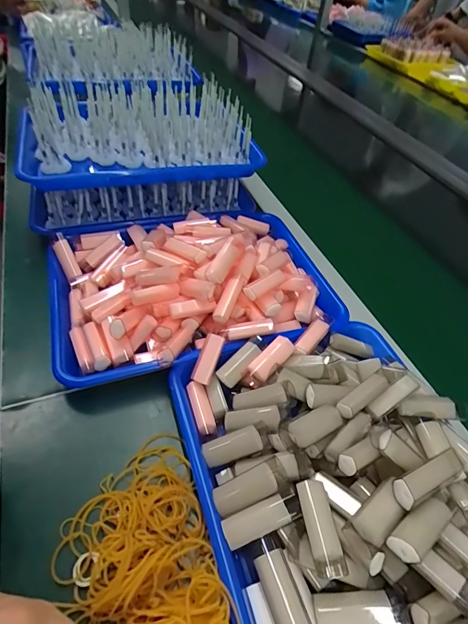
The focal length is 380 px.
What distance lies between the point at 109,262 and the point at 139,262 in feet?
0.161

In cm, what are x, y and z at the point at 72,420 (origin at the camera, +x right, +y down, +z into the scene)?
(-16.0, 10.7, 37.3)

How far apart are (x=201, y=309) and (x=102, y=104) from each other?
15.30 inches

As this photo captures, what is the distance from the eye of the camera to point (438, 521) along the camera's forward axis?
10.14 inches

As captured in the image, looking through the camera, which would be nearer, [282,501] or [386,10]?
[282,501]

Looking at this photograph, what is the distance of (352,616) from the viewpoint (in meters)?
0.250

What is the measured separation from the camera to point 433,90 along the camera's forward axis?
1.198 metres

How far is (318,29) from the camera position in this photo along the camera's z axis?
1.575 m

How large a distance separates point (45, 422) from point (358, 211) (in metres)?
2.169

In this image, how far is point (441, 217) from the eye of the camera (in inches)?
79.84

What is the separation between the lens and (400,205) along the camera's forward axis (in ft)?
6.766

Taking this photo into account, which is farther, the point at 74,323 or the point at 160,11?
the point at 160,11

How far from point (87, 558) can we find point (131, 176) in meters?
0.413

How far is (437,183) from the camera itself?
1890 mm

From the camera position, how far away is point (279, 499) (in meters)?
0.286

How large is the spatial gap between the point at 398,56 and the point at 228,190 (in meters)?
1.100

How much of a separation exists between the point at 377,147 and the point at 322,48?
522mm

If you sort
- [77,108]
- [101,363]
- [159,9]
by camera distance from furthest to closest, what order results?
[159,9] > [77,108] > [101,363]

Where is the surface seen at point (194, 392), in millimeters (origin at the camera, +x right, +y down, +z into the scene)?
(-40, 80, 375)

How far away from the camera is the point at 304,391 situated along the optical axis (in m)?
0.356

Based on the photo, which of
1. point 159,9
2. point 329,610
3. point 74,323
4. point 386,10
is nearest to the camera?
point 329,610

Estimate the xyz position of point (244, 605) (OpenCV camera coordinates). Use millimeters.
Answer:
(7, 210, 269)

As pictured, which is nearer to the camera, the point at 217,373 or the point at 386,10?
the point at 217,373
